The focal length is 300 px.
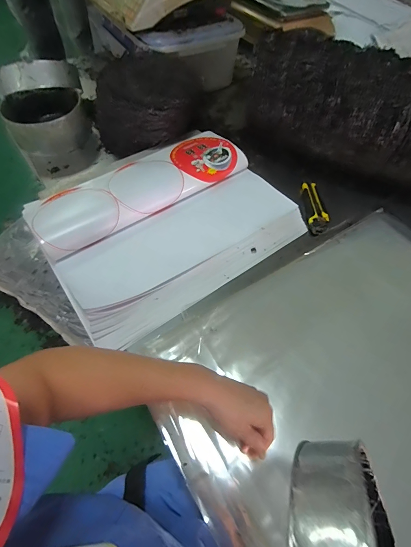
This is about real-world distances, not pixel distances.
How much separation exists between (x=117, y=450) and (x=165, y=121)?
0.959m

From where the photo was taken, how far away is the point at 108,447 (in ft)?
3.082

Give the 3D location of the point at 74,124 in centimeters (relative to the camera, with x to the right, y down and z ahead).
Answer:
(-29.9, -34.1, 67.5)

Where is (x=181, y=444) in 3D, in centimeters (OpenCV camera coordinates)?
(-3.0, 21.9, 37.8)

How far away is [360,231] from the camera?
22.68 inches

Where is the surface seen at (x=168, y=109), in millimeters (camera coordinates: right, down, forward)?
(-73, -327, 589)

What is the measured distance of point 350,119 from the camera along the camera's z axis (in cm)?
54.9

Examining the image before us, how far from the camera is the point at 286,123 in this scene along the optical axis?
2.015 ft

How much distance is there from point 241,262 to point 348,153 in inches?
12.88

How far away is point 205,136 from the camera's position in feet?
2.216

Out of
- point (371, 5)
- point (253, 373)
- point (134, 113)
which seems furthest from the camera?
point (371, 5)

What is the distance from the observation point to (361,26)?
1.051m

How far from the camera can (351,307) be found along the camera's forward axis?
1.650 ft

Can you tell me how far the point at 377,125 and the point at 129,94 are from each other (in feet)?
1.538

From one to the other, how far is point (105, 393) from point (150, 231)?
0.327 metres

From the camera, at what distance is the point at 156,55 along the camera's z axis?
0.673 m

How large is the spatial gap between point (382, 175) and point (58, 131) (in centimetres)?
69.8

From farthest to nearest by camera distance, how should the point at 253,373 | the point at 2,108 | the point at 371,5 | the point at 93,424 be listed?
1. the point at 371,5
2. the point at 93,424
3. the point at 2,108
4. the point at 253,373

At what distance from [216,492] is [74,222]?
47.6 cm

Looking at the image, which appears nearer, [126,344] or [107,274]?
[126,344]

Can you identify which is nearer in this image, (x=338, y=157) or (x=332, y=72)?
(x=332, y=72)

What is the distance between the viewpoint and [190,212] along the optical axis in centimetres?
57.8
